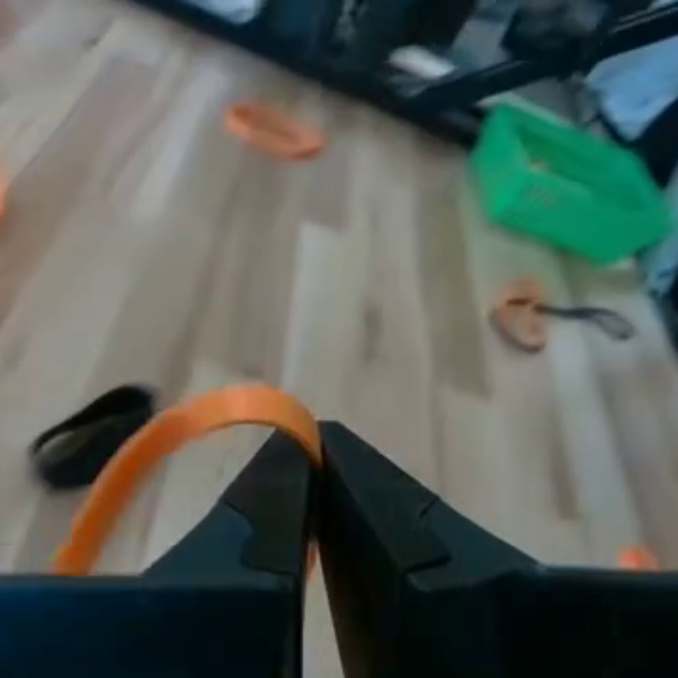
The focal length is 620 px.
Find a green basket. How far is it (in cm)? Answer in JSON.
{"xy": [567, 190], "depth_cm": 46.2}
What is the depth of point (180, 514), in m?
0.248
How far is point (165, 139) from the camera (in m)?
0.408
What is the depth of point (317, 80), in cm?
54.1
